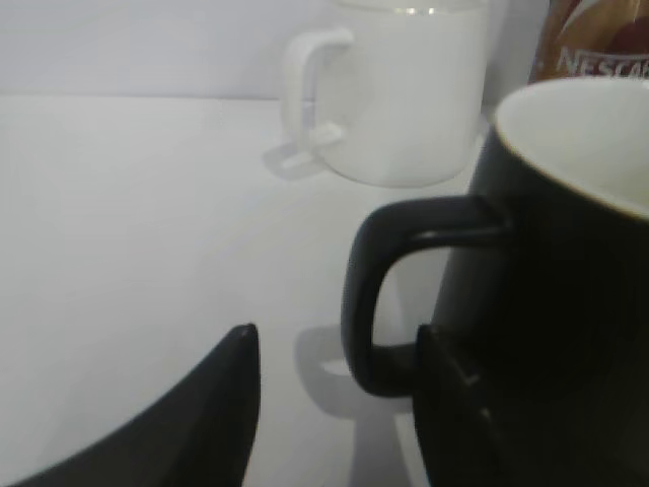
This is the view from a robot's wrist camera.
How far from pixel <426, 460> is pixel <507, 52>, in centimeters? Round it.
31

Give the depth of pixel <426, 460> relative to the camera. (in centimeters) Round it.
11

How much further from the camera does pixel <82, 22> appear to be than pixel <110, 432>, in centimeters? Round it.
20

